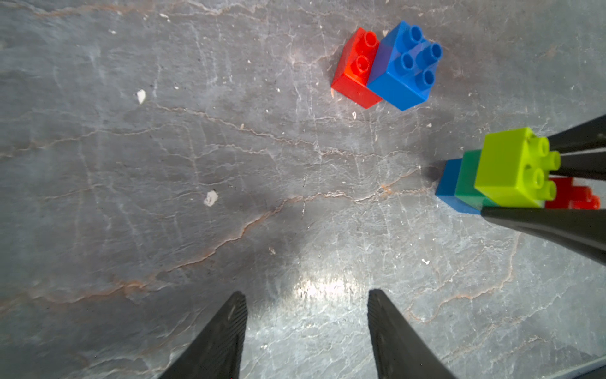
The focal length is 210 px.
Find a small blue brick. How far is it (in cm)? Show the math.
Position in the image: (405, 66)
Edge pixels: (375, 56), (435, 76)
Size in the image = √((435 − 375)² + (76 − 56)²) = 63 px
Real size ≈ 3.5 cm
Distance from the camera = focal length × real size ÷ size in the image = 210 × 3.5 ÷ 63 = 11.7 cm
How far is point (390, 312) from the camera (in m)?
0.079
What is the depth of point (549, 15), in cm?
23.8
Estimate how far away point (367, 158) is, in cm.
15.4
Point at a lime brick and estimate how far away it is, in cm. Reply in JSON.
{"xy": [518, 161], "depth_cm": 11.4}
